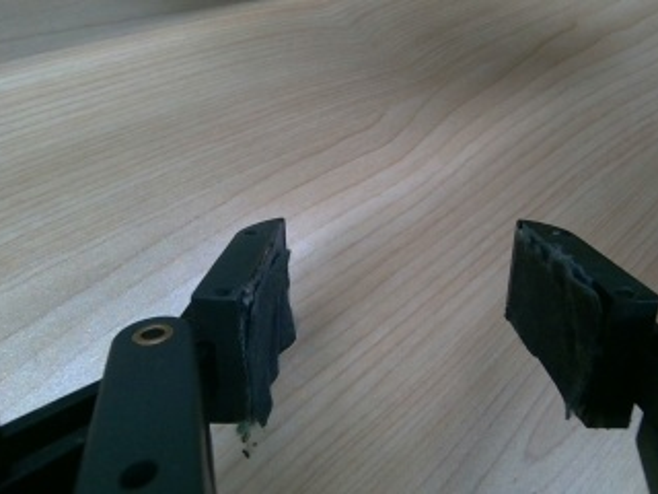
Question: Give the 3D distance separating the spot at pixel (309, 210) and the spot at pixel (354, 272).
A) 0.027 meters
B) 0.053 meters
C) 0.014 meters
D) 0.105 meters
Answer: A) 0.027 meters

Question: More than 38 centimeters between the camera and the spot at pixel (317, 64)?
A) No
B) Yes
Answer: A) No

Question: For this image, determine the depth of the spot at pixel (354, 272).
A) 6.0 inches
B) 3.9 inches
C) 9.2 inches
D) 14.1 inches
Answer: A) 6.0 inches

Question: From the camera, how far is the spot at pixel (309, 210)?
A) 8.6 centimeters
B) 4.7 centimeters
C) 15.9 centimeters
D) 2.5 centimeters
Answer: C) 15.9 centimeters

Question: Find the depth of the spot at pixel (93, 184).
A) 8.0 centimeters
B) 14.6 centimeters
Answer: B) 14.6 centimeters

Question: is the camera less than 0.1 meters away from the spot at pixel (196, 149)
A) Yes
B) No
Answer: B) No

